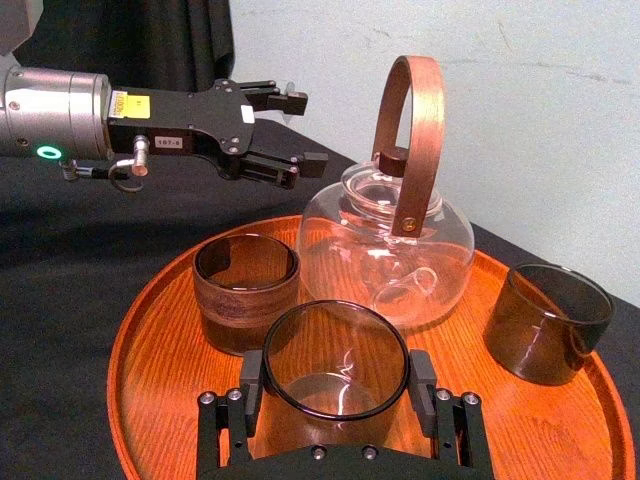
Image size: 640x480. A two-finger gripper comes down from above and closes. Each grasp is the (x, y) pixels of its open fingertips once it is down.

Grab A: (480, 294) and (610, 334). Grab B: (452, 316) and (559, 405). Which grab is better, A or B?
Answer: A

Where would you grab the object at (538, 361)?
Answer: [[482, 294], [612, 353]]

